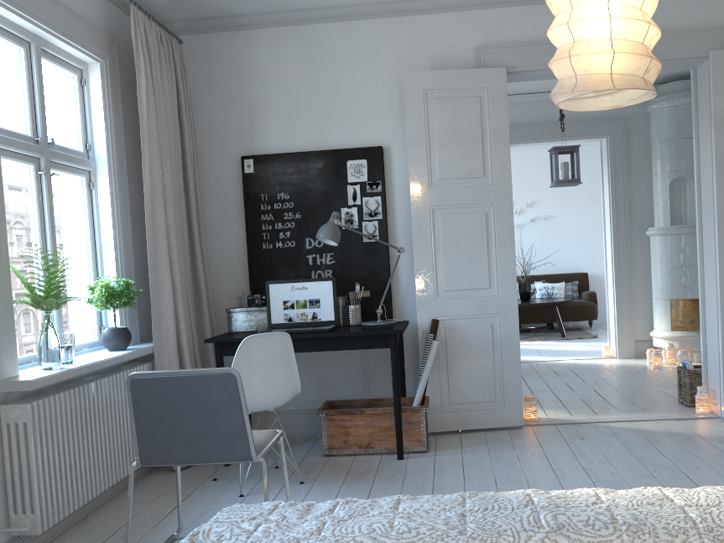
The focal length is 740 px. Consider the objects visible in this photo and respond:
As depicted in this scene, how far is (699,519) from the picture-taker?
1.39m

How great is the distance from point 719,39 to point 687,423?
2.45 m

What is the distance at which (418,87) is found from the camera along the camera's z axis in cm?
478

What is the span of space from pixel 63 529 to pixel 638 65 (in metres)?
3.06

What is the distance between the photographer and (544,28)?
4851 mm

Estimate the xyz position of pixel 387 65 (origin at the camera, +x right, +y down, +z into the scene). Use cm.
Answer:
(17, -136, 497)

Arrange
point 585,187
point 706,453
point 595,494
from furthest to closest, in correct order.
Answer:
point 585,187
point 706,453
point 595,494

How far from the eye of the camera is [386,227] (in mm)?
4927

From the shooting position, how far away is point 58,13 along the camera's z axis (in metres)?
3.79

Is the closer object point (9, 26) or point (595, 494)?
point (595, 494)

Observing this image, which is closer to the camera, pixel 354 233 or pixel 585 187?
pixel 354 233

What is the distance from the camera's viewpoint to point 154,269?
4259mm

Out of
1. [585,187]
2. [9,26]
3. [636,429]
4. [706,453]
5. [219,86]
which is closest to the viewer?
[9,26]

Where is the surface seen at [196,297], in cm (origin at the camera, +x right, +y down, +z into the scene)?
(-106, 17, 481)

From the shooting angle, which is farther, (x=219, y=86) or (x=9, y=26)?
(x=219, y=86)

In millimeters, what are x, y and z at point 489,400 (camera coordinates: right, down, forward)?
(835, 846, 4813)

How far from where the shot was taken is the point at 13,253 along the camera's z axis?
3.49 m

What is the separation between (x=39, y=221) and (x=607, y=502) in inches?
122

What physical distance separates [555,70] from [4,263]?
234 centimetres

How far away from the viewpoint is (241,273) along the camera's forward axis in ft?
16.7

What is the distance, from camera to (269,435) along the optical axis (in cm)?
305

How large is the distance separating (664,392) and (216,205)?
3.71m

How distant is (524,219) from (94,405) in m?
9.15
